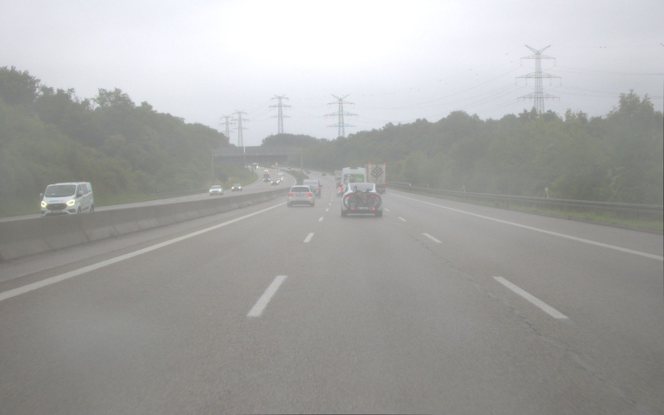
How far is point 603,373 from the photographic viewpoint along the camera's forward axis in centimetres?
962

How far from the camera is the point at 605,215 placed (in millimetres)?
46798

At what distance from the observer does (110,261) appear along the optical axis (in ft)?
76.6

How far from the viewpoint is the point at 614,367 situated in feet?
32.8

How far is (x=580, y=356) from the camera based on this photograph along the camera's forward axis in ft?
35.1

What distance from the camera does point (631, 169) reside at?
63.2 m

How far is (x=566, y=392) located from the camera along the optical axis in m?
8.81

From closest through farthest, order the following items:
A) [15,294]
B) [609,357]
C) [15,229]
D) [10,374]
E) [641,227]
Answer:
[10,374] → [609,357] → [15,294] → [15,229] → [641,227]

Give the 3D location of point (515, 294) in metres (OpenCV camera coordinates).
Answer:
(2.53, 1.24, 16.22)

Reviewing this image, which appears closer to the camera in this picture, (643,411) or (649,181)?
(643,411)

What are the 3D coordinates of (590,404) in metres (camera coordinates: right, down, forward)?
(1.85, 1.41, 8.40)

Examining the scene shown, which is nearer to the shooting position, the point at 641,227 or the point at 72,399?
the point at 72,399

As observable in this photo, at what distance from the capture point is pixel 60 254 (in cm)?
2540

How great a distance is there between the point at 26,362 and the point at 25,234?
15.2m

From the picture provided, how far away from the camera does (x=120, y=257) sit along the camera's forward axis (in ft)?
80.0

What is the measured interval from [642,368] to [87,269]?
513 inches

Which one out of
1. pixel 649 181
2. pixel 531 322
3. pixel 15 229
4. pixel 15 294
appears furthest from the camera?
pixel 649 181

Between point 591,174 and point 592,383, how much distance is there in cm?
5984

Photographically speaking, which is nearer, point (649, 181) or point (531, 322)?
point (531, 322)

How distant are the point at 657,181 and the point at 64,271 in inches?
1601

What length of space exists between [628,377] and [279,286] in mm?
8653

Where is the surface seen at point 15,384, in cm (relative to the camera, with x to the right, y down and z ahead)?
(-243, 139, 915)

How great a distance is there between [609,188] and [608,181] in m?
1.09
